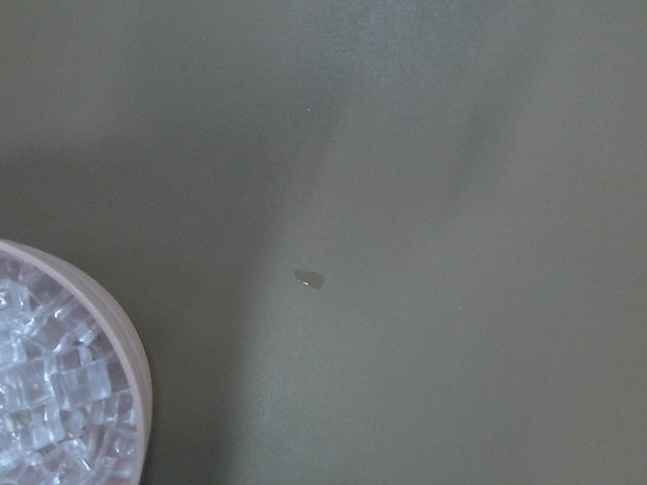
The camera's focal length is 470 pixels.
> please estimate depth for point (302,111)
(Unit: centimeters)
31.8 centimeters.
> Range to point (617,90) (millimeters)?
325 millimeters.
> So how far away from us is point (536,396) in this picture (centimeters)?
33.9 centimeters.
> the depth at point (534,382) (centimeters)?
33.8 centimeters.
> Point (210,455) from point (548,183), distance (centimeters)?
30.6 centimeters.
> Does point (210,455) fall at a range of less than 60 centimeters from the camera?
Yes.
